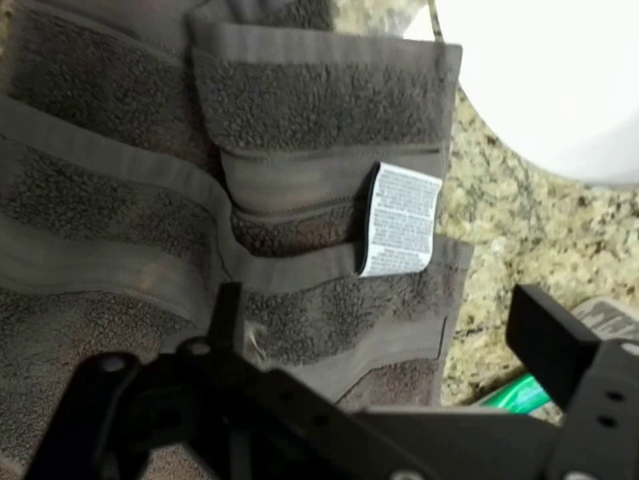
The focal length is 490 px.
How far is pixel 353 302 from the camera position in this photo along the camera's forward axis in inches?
10.83

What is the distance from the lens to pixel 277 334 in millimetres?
255

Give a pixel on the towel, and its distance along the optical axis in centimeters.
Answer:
(322, 100), 24.9 centimeters

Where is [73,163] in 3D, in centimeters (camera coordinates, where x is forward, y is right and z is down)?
(23.1, -12.0, -3.7)

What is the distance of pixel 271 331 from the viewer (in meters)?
0.25

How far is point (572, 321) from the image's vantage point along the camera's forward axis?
0.14 metres

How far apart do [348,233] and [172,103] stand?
0.12 m

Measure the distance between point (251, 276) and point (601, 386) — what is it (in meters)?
0.17

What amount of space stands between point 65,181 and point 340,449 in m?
0.21

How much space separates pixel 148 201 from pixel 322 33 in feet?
0.40

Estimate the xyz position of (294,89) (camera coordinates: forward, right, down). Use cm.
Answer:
(24.0, -1.2, -7.4)

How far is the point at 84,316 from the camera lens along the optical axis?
0.856ft

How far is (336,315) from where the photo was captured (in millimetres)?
269

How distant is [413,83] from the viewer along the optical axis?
10.66 inches

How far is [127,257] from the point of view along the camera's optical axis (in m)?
0.26

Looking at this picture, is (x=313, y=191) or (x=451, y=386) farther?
(x=451, y=386)

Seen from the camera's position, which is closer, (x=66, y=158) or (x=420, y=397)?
(x=66, y=158)
